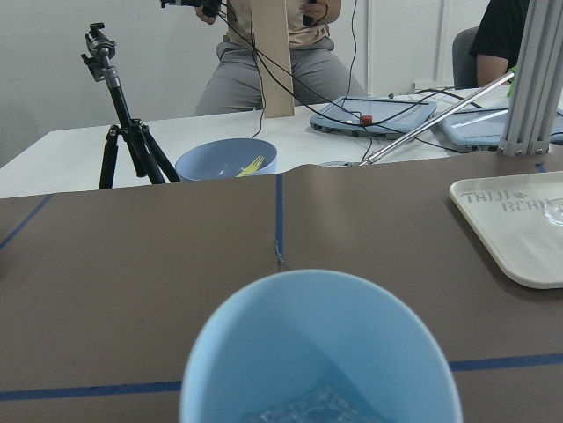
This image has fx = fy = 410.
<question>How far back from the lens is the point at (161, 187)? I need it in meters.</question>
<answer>Maybe 0.690m.</answer>
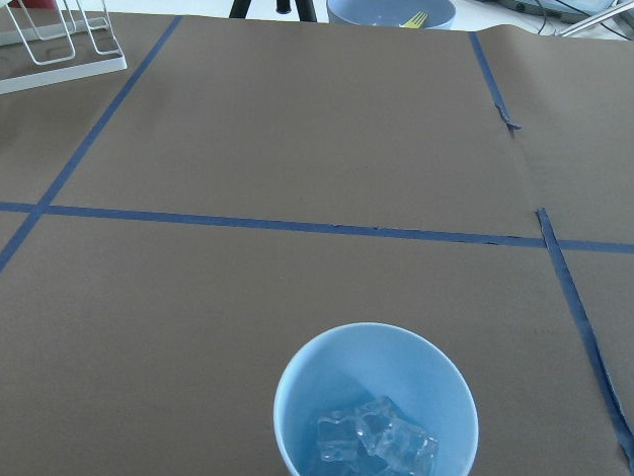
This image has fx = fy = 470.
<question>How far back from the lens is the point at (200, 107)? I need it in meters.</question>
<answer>Maybe 0.499m.</answer>
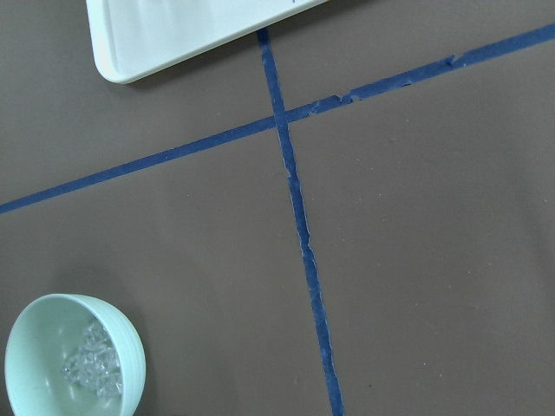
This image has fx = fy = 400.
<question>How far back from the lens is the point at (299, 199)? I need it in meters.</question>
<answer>Maybe 0.319m.</answer>
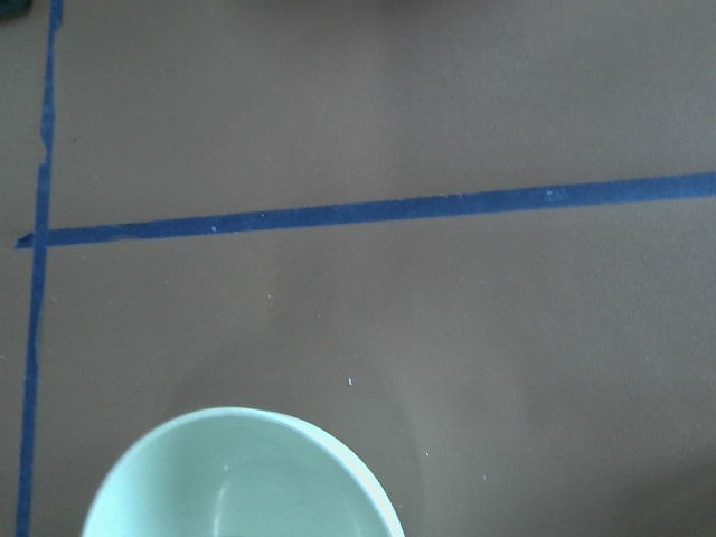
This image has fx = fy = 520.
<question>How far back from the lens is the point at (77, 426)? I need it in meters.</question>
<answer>Maybe 0.278m.</answer>
